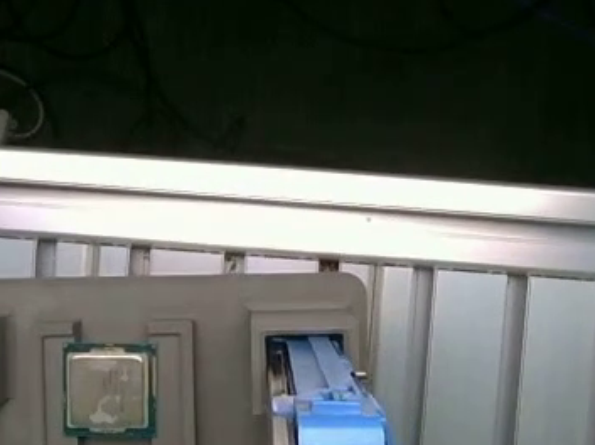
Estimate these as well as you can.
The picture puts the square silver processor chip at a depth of ten inches.
